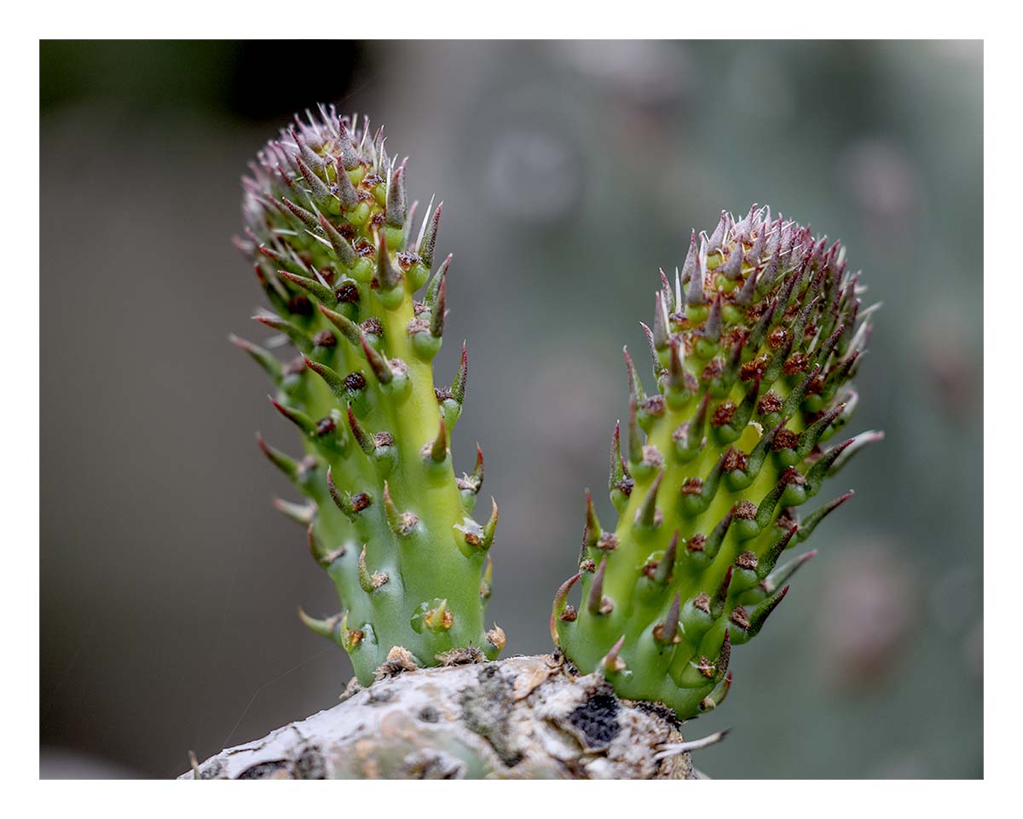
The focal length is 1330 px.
wondering how long the green cactus stem at (367,397) is
Measure in metres. Answer in JSON. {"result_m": 0.050}
How wide must the gripper open to fit around the green cactus stem at (367,397)? Measure in metres. Answer in JSON. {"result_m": 0.019}
